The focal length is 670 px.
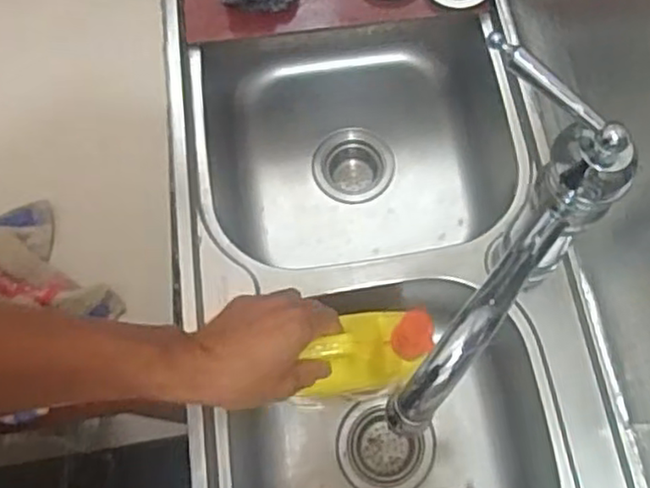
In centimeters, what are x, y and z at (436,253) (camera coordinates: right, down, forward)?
(11.9, 0.9, 70.3)

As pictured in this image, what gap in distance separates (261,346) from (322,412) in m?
0.33

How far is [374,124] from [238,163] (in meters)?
0.20

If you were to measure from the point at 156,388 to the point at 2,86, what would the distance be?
1.703 ft

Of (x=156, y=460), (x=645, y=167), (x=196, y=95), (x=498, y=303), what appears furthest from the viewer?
(x=156, y=460)

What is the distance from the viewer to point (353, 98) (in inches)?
38.71

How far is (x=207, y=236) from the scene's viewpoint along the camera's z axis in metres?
0.73

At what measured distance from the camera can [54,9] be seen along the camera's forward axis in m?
0.84

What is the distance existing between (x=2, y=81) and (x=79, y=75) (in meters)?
0.09

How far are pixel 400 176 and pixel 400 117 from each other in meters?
0.10

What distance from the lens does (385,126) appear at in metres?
0.97

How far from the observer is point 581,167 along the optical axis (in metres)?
0.43

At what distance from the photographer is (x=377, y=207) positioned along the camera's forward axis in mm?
925

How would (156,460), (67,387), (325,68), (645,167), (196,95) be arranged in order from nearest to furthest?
1. (67,387)
2. (645,167)
3. (196,95)
4. (325,68)
5. (156,460)

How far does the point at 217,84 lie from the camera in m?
0.98

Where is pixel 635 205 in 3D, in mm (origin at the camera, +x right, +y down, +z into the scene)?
(301, -37, 619)

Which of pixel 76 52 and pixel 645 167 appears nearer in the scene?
pixel 645 167

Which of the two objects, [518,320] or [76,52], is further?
[76,52]

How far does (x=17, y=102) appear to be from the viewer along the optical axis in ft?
2.74

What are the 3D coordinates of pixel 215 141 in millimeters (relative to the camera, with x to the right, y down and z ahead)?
(-155, -150, 984)

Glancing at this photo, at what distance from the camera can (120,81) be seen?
0.84 m

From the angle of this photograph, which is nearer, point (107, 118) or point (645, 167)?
point (645, 167)

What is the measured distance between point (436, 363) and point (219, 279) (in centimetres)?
35.5
